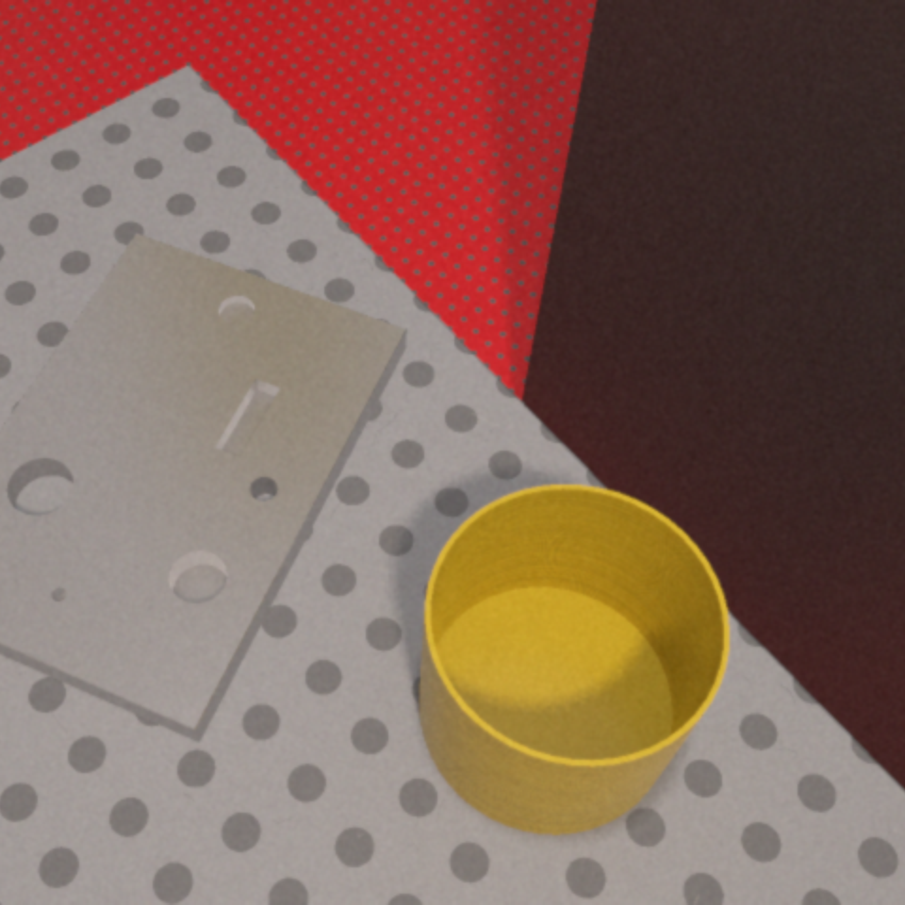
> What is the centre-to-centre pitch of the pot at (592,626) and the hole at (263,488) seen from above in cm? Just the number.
15
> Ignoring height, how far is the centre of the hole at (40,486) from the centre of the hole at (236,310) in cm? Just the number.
13
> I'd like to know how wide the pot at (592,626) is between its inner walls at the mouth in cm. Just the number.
10
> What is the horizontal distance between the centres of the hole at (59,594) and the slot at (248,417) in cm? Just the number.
12
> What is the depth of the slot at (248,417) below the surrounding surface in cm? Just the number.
1
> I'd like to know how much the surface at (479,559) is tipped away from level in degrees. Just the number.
89
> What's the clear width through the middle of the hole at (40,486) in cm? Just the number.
3
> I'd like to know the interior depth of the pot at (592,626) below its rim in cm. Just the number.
9
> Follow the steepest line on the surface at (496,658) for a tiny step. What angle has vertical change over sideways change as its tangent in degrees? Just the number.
0
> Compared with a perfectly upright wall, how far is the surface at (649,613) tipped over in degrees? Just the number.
1
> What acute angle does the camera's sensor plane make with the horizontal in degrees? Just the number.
31
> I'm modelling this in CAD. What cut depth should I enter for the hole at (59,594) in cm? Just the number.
1
